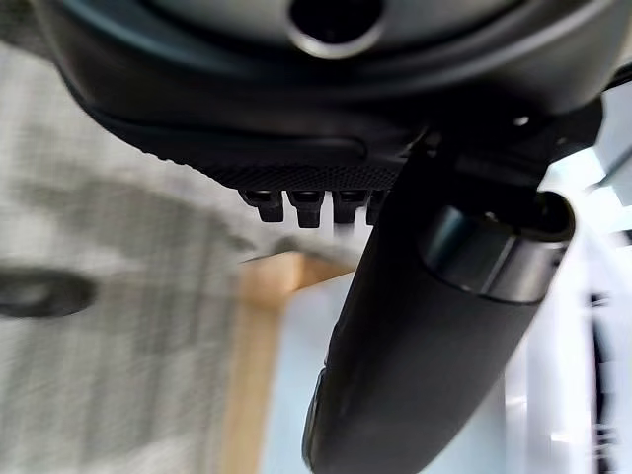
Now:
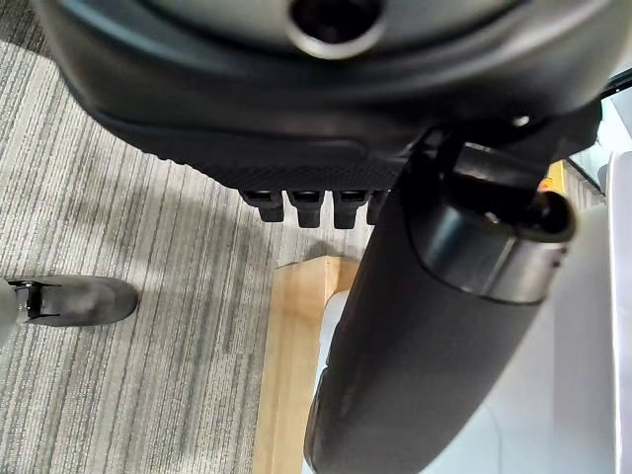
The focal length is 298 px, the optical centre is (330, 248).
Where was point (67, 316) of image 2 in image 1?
[18, 307]
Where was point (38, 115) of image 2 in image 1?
out of view
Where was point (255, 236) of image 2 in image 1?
[219, 230]
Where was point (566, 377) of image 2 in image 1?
hidden
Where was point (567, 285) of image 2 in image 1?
hidden
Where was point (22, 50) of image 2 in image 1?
out of view
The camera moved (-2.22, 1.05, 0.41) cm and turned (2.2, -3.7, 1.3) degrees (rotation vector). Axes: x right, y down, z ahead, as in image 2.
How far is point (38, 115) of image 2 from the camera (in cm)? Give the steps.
Match in image 1: out of view, so can't triangulate
Depth by eye ≈ 44.3 cm
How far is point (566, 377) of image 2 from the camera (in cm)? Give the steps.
Match in image 1: hidden, so can't triangulate
Depth by eye ≈ 15.6 cm
